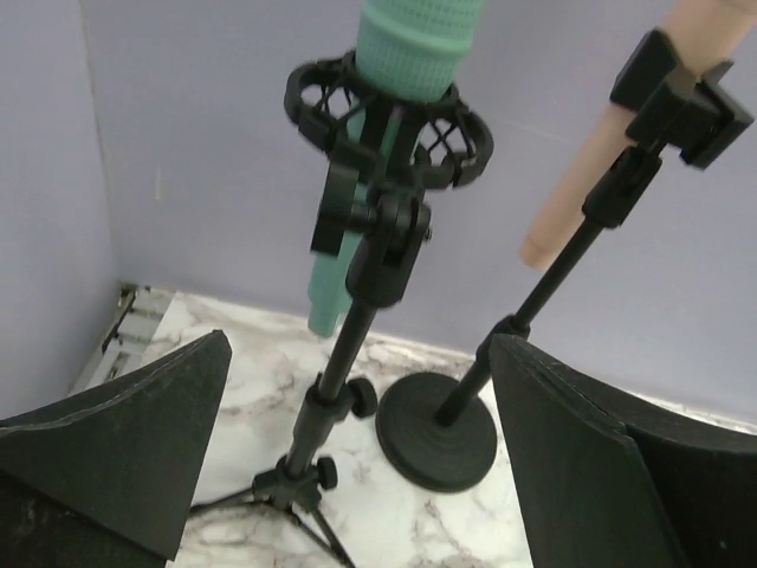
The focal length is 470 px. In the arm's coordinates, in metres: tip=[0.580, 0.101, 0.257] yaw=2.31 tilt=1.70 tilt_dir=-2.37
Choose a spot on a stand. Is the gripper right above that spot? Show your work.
Stand: pixel (434, 446)
Spot straight below the gripper: below the picture
Gap right in the picture ≈ 0.119 m
Gap up in the picture ≈ 0.096 m
Picture right, in the arm's axes = (cos(yaw), sin(yaw)) = (cos(2.31), sin(2.31)) = (-0.674, 0.739)
Picture up, in the arm's axes = (-sin(yaw), cos(yaw)) = (-0.739, -0.674)
Move = gap right · picture right + gap up · picture up = 0.119 · (-0.674, 0.739) + 0.096 · (-0.739, -0.674) = (-0.151, 0.023) m
Goal = tip + move = (0.580, 0.101) + (-0.151, 0.023) = (0.429, 0.124) m
Distance to move = √((-0.151)² + 0.023²) = 0.153 m
Lined up (within 0.02 m)? 0.153 ≥ 0.02, so no
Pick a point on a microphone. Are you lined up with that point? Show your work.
Microphone: pixel (705, 30)
Spot straight below the gripper: below the picture
Gap right in the picture ≈ 0.127 m
Gap up in the picture ≈ 0.132 m
Picture right, in the arm's axes = (cos(yaw), sin(yaw)) = (cos(2.31), sin(2.31)) = (-0.674, 0.739)
Picture up, in the arm's axes = (-sin(yaw), cos(yaw)) = (-0.739, -0.674)
Move = gap right · picture right + gap up · picture up = 0.127 · (-0.674, 0.739) + 0.132 · (-0.739, -0.674) = (-0.183, 0.005) m
Goal = tip + move = (0.580, 0.101) + (-0.183, 0.005) = (0.397, 0.106) m
Distance to move = √((-0.183)² + 0.005²) = 0.183 m
Lined up (within 0.02 m)? 0.183 ≥ 0.02, so no
